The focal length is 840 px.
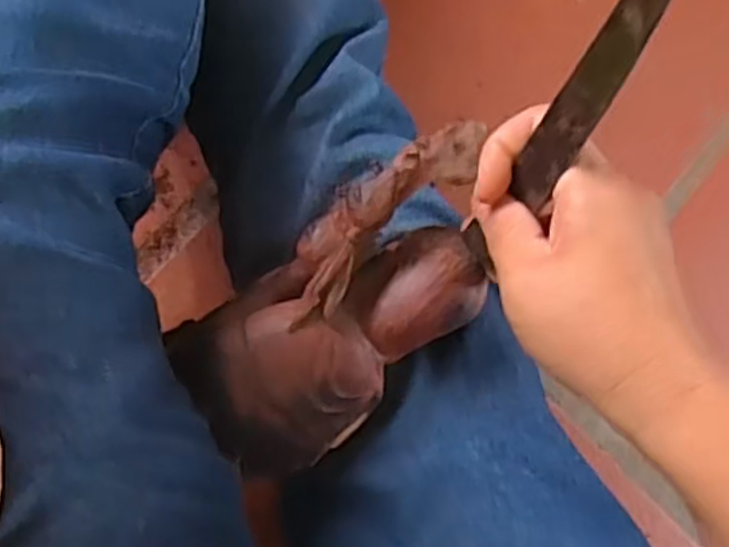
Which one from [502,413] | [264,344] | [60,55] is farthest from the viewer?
[502,413]

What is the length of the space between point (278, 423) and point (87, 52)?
0.17 metres

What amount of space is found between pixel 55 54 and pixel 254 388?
15.5 centimetres

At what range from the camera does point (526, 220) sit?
32.9cm

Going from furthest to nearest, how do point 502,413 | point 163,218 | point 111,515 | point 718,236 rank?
point 718,236
point 163,218
point 502,413
point 111,515

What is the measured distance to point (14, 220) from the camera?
10.83 inches

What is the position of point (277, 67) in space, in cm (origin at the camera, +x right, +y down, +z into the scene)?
(-4.6, -10.8, 45.0)

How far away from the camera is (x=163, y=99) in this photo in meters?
0.36

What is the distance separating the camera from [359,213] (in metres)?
0.35

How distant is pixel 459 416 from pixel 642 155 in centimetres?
33.8

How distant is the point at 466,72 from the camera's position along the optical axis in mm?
617

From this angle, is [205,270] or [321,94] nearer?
[321,94]

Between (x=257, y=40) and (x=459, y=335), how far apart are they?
0.639ft

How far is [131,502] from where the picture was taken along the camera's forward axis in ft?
0.94

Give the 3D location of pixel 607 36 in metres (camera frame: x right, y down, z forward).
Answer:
(0.076, -0.073, 0.268)

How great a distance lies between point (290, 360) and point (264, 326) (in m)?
0.02

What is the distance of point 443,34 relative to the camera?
62.0 centimetres

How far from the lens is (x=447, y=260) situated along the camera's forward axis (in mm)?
371

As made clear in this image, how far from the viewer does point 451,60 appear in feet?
2.03

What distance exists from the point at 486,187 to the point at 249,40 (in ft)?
0.64

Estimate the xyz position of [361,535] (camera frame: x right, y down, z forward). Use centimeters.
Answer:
(-0.2, 13.0, 40.4)

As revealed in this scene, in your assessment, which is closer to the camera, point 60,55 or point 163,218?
point 60,55

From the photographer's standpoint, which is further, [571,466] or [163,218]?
[163,218]
